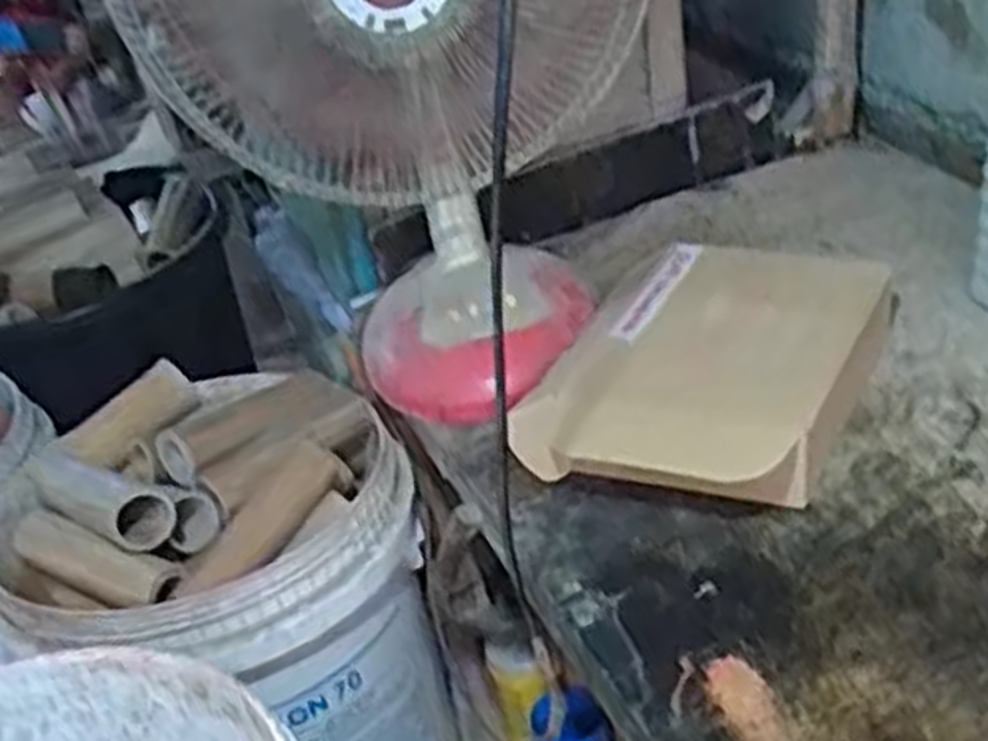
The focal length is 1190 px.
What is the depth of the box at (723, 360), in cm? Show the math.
Edges: (512, 409), (853, 409)
True size ≈ 28.3 cm
Apparent size = 853 - 512 = 341 px
Depth = focal length * true size / apparent size = 1190 * 28.3 / 341 = 98.8 cm
